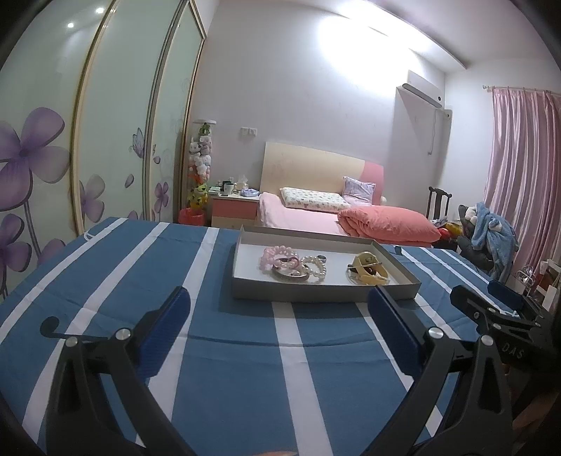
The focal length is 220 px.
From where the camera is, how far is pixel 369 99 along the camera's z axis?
2.138 m

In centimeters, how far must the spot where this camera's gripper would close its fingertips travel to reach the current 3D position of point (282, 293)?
16.7

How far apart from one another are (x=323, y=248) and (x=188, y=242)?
0.297m

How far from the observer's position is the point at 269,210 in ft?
5.908

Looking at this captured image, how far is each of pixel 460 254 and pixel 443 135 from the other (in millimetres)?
1969

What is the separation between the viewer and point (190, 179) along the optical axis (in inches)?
81.44

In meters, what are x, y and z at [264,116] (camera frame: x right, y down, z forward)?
(-0.164, -1.199, 2.091)

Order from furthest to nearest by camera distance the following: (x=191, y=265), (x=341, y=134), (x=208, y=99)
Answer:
(x=341, y=134), (x=208, y=99), (x=191, y=265)

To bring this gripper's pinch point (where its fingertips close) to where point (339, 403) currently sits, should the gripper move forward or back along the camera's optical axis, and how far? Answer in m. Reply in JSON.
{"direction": "forward", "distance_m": 0.019}

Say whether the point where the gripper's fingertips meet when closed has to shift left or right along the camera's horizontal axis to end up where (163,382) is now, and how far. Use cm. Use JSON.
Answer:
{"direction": "left", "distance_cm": 10.8}

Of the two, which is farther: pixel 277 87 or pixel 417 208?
pixel 417 208

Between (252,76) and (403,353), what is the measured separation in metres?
2.530

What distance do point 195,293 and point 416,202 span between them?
10.717ft

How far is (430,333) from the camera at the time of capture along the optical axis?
0.198 ft

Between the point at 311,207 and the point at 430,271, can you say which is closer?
the point at 430,271

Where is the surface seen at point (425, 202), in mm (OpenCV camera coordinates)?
(2215, -396, 2733)

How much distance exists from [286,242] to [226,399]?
14.13 inches

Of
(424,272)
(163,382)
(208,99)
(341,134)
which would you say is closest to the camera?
(163,382)

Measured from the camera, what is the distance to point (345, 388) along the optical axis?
167mm

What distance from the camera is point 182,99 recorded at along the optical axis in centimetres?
166.3

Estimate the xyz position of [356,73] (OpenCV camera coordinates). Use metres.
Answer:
(0.928, -1.886, 2.003)

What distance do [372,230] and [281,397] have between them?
1277 millimetres

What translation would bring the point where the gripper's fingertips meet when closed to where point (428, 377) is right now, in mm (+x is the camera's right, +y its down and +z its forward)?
(45, 10, -89)

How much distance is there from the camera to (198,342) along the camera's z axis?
20.0 centimetres

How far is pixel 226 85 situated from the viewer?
1899 millimetres

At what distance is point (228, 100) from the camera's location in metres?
1.968

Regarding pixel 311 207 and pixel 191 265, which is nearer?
pixel 191 265
